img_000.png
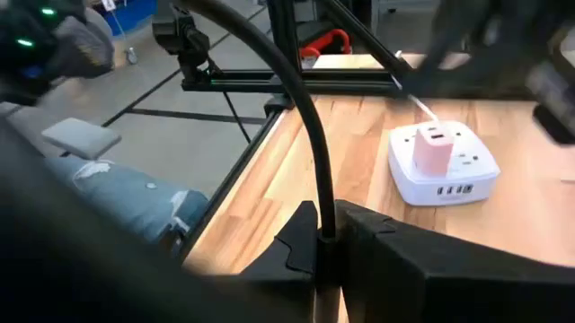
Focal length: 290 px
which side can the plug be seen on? right
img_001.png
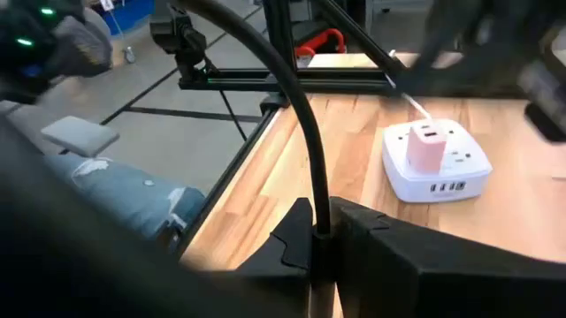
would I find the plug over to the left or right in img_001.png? right
